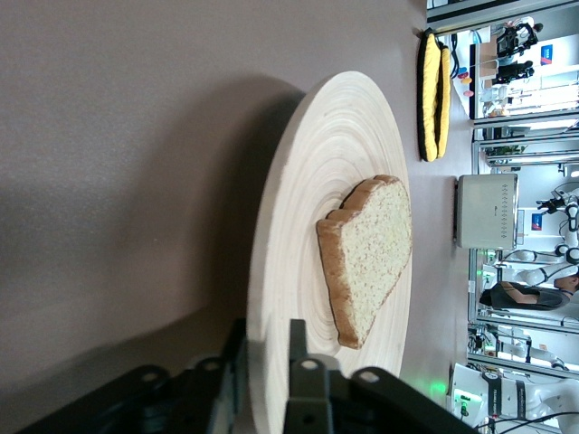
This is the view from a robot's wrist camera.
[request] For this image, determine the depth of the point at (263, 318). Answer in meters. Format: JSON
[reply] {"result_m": 0.144}
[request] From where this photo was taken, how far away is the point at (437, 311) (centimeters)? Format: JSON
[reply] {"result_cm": 87.6}
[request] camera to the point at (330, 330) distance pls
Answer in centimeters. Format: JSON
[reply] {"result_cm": 27.5}
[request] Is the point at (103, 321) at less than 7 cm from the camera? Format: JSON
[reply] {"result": false}
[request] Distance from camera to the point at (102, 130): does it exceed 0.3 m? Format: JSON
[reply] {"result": false}
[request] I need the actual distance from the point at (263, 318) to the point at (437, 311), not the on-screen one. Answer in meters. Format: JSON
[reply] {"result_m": 0.843}
